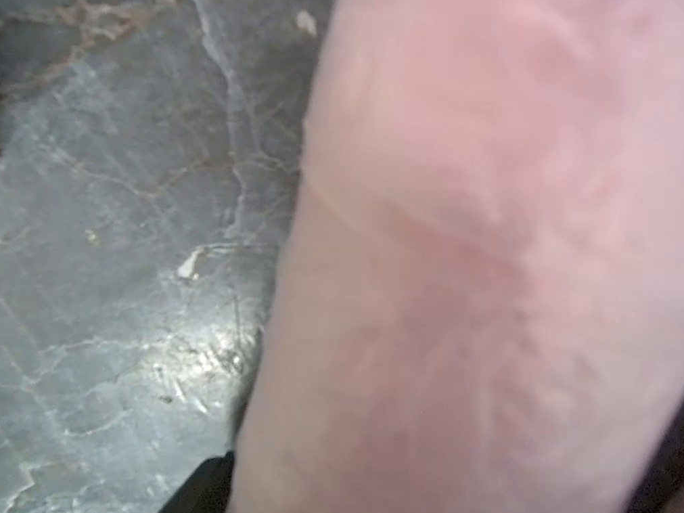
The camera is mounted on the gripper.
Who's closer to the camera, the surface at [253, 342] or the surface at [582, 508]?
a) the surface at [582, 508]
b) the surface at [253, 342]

a)

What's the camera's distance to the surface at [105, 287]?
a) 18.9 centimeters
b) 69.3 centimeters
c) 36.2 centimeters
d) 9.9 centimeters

d)

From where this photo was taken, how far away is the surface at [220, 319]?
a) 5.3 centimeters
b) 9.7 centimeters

b)

